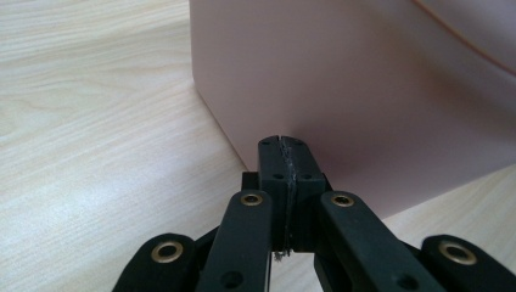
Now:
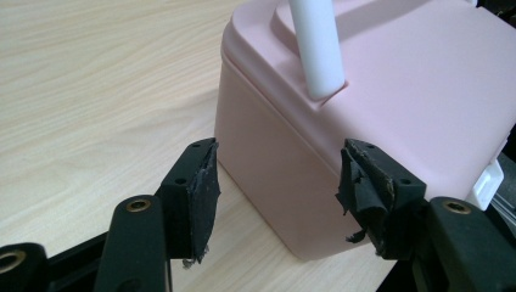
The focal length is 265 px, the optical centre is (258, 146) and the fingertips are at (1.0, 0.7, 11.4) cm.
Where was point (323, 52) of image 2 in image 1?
out of view
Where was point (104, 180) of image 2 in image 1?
[66, 128]
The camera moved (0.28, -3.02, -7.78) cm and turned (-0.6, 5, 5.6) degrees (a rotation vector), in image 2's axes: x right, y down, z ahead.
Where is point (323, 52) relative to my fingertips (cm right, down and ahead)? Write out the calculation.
Same point in image 1: out of view, so can't triangulate
Estimated depth ~ 11.7 cm
Right of the camera = (x - centre x) * depth / focal length = (323 - 258) * 11.7 / 265 = 2.9 cm
Down from the camera = (y - centre y) * depth / focal length = (52 - 146) * 11.7 / 265 = -4.2 cm
From the fingertips = (right, down, depth) - fingertips = (2.9, -4.2, 11.7) - (1.0, 0.7, 11.4) = (1.9, -4.9, 0.3) cm
Between the fingers? no
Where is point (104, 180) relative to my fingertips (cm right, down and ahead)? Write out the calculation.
Same point in image 1: (66, 128)
Lens distortion: small
Corrected for the turn = (66, 128) rotated by (0.6, -5, -5.6) degrees = (27, 145)
Parallax in x = 27 - 104 = -77 px
Pixels from centre = 27 - 258 = -231 px
Depth = (focal length * move right - pixels from centre * move ahead) / parallax = (265 * 0.28 - (-231) * (-7.78)) / (-77) = (74.2 - 1797.18) / (-77) = -1722.98 / (-77) = 22.4 cm
Right of the camera ~ -13.1 cm
Down from the camera ~ 3.0 cm
From the fingertips = (right, down, depth) - fingertips = (-13.1, 3.0, 22.4) - (1.0, 0.7, 11.4) = (-14.1, 2.3, 11.0) cm
Between the fingers? no
